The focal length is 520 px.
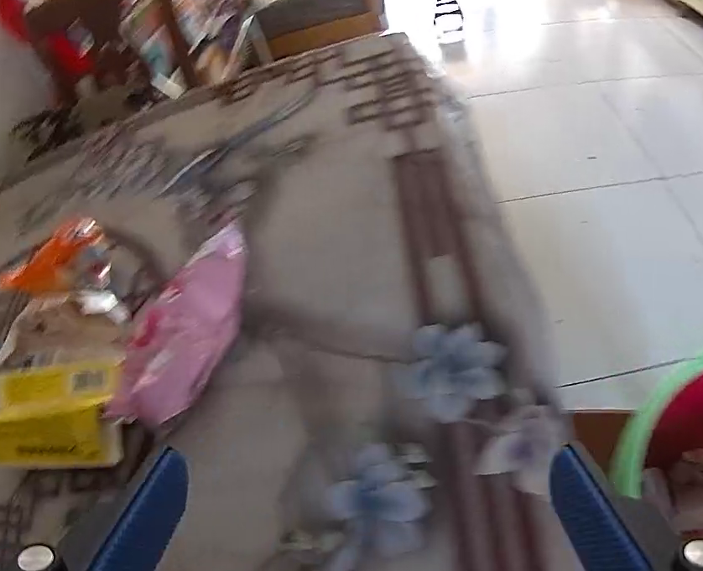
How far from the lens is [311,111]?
52.4 centimetres

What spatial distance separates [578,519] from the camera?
0.092m

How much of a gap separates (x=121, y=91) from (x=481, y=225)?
0.738 m

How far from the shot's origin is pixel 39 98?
3.545ft

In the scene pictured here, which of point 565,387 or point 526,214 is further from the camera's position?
point 526,214

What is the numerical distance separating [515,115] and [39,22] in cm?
147.8

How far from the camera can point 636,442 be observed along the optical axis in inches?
11.96

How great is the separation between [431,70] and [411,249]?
266 mm

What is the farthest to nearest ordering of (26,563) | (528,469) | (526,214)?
(526,214) > (528,469) > (26,563)

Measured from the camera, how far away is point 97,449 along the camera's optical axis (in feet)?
0.972

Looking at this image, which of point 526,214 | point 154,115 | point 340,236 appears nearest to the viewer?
point 340,236

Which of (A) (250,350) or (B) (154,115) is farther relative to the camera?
(B) (154,115)

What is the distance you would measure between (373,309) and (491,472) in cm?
13.3

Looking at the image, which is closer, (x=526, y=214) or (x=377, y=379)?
(x=377, y=379)

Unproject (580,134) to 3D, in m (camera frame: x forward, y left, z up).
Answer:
(1.521, -0.739, 0.500)

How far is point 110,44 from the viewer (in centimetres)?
95.0

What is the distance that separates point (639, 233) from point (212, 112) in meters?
1.119

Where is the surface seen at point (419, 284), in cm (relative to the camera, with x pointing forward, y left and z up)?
(34.2, -4.5, 0.1)

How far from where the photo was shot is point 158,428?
32.5 centimetres

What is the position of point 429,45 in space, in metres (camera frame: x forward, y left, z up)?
(2.154, -0.347, 1.093)

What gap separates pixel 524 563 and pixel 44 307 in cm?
36.9

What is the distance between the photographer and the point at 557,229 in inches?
50.95

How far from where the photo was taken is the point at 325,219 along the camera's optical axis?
0.409 m
